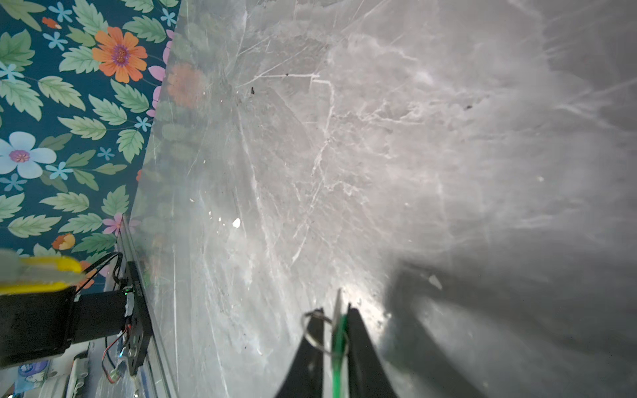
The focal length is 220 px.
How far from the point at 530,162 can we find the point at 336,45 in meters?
0.133

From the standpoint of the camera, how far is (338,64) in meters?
0.152

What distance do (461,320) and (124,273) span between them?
58.2 centimetres

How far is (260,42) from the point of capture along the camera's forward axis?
0.228 metres

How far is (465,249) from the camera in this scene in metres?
0.091

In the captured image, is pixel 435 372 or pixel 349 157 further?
pixel 349 157

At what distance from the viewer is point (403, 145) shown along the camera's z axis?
114 mm

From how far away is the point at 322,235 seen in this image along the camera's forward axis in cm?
14.0

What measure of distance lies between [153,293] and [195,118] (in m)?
0.256

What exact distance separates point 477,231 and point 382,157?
5.5 centimetres

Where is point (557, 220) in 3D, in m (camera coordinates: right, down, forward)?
(0.075, 0.009, 0.075)

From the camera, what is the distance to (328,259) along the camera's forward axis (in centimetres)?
13.4

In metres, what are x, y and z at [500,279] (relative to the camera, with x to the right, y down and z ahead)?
(0.061, 0.030, 0.083)

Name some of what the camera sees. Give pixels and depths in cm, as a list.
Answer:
- green-tagged key [339, 339]: 8.5 cm

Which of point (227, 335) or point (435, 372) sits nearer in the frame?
point (435, 372)

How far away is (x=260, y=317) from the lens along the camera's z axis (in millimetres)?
168

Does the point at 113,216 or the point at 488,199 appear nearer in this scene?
the point at 488,199

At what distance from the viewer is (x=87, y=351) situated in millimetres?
572
